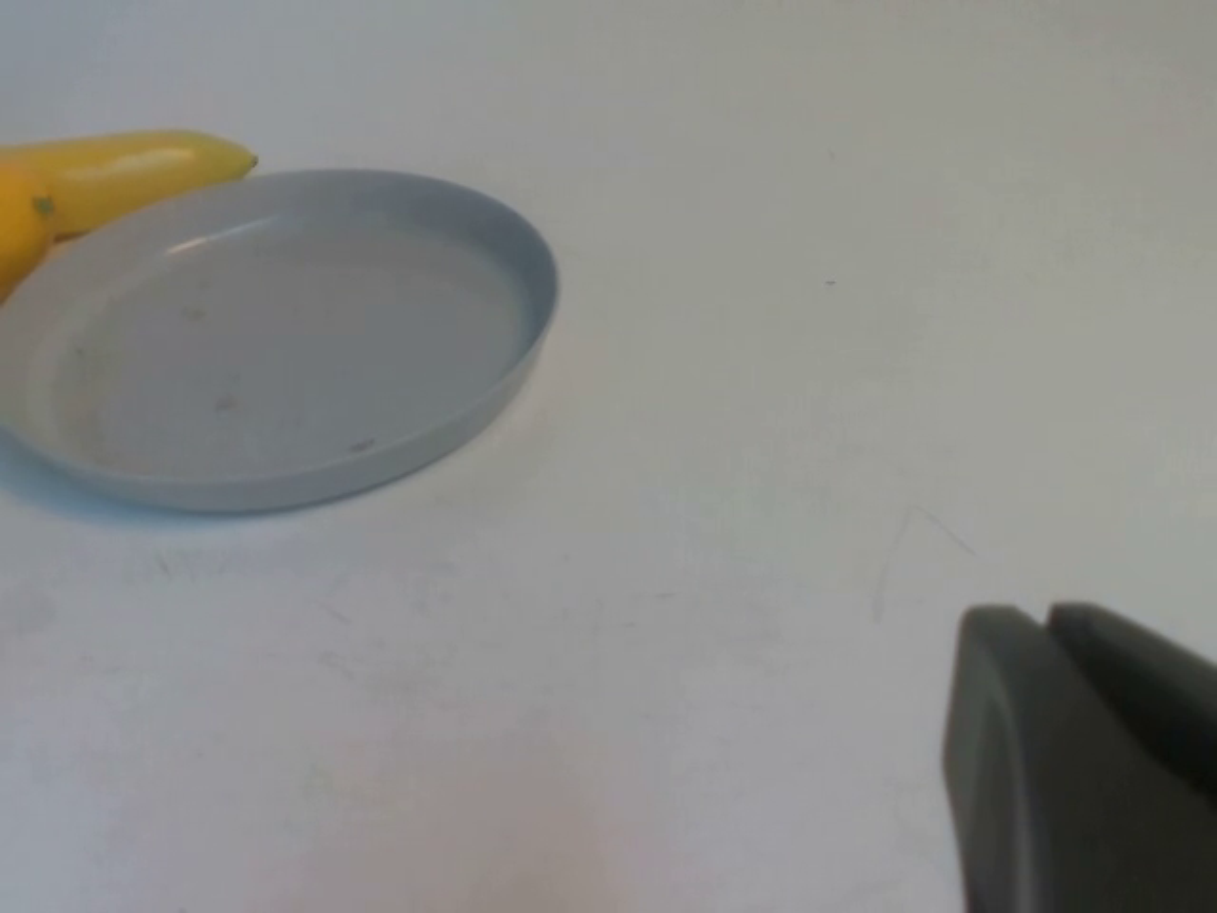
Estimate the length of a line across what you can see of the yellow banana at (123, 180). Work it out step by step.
Physical size ≈ 7.6 cm
Edge pixels: (50, 189), (254, 166)
Size in pixels = sqrt((254 - 50)^2 + (189 - 166)^2) = 205 px
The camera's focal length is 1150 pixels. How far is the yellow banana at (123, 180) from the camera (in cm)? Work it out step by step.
Depth = focal length * physical size / size in pixels = 1150 * 7.6 / 205 = 42.6 cm
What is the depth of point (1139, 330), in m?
0.389
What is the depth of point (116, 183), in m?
0.435
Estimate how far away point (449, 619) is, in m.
0.298
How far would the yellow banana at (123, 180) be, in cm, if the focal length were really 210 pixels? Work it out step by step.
Depth = focal length * physical size / size in pixels = 210 * 7.6 / 205 = 7.8 cm
